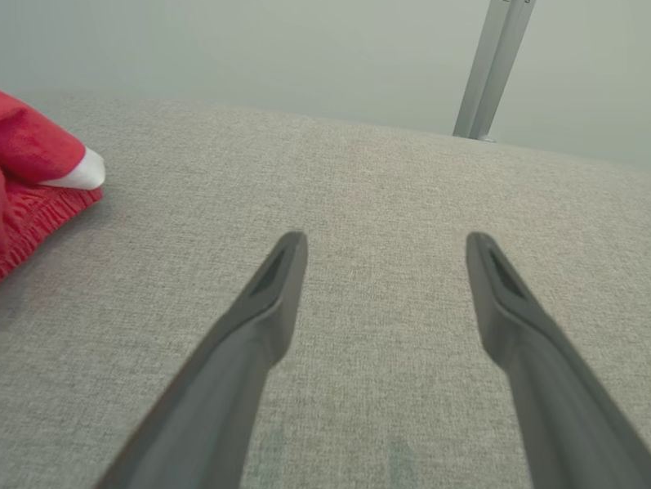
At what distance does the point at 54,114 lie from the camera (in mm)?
348

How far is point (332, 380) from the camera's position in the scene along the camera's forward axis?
173mm

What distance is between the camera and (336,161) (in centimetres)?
31.0

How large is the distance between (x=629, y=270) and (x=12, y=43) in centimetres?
90.0

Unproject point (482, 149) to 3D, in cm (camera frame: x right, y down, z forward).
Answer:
(15.4, -9.4, 37.5)

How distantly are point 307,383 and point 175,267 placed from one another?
93mm

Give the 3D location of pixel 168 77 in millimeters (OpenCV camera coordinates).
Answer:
(-262, -282, 688)

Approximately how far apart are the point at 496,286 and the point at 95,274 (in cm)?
19.6

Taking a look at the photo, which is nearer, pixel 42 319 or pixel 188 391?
pixel 188 391

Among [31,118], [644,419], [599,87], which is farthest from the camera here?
[599,87]

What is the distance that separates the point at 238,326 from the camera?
0.265ft

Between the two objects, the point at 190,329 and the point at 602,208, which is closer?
the point at 190,329

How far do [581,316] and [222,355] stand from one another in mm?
204

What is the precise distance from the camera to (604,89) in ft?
2.056

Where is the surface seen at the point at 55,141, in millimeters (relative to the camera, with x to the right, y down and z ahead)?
(-129, -50, 201)

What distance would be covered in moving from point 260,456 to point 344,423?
0.033m

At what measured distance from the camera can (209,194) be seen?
263mm

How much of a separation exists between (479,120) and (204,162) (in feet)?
1.843

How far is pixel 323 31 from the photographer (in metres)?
0.614

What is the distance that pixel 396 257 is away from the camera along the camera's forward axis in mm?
229

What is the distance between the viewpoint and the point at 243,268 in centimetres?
21.6

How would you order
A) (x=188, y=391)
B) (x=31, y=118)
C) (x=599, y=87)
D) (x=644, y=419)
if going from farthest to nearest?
(x=599, y=87) > (x=31, y=118) > (x=644, y=419) > (x=188, y=391)

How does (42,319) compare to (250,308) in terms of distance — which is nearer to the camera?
(250,308)
